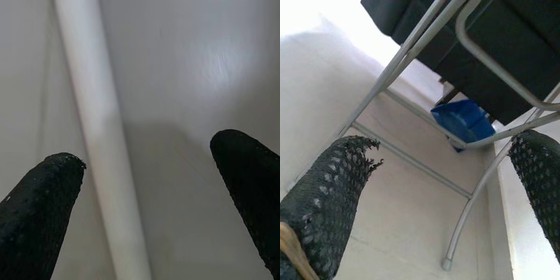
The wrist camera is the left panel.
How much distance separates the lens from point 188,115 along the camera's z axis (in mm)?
211

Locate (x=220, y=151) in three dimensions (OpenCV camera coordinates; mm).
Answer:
(32, 5, 95)

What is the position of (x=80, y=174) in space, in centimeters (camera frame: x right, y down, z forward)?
(-2.6, 1.5, 10.4)

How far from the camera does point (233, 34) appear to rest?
7.70 inches

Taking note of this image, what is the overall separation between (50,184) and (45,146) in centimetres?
16.9

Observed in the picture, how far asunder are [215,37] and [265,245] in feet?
0.571

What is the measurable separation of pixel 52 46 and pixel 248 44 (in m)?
0.169

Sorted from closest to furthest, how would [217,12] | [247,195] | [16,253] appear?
1. [16,253]
2. [247,195]
3. [217,12]

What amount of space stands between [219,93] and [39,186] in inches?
6.91

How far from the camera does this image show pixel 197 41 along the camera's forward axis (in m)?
0.201

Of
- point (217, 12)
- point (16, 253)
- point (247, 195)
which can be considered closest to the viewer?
point (16, 253)

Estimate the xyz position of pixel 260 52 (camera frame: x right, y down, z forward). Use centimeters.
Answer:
(9.9, -7.1, 19.6)

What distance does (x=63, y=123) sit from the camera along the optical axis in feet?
0.738

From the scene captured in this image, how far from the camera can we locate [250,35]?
7.63 inches

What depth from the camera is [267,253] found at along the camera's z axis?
7.0cm

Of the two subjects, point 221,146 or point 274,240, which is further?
point 221,146

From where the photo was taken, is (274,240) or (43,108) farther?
(43,108)

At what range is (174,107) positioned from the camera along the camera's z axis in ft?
0.696

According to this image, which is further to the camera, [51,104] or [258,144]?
[51,104]

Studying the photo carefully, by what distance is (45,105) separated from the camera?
0.225m

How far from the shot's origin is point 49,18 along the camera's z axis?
209mm

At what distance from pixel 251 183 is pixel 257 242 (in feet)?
0.061
